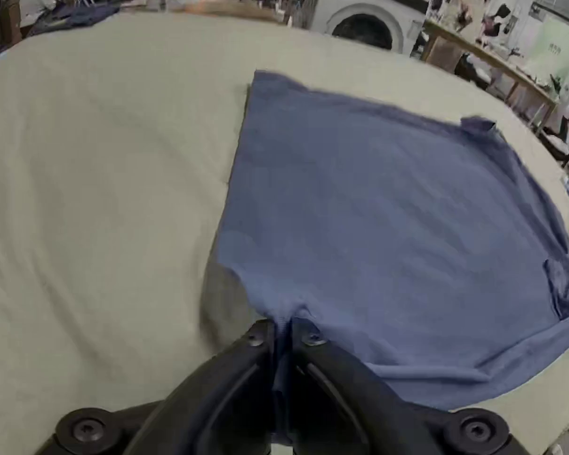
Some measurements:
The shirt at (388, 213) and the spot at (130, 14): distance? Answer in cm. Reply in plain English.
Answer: Close to 101.9 cm.
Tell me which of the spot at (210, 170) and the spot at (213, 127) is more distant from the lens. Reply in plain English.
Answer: The spot at (213, 127), it's more distant.
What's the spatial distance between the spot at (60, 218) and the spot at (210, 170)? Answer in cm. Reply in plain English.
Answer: Estimated: 15.4 cm.
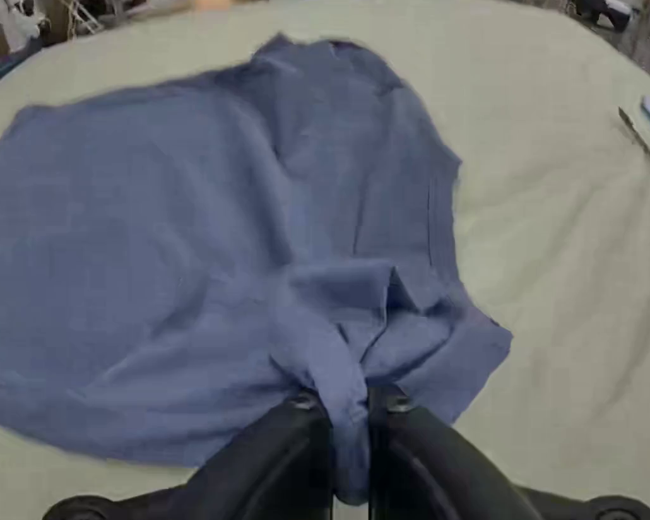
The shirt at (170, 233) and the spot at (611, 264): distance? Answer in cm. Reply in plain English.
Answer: Close to 33.1 cm.
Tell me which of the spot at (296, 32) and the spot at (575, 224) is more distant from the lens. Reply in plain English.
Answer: The spot at (296, 32), it's more distant.
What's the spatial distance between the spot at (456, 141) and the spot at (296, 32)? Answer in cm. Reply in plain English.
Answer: Estimated: 42.1 cm.
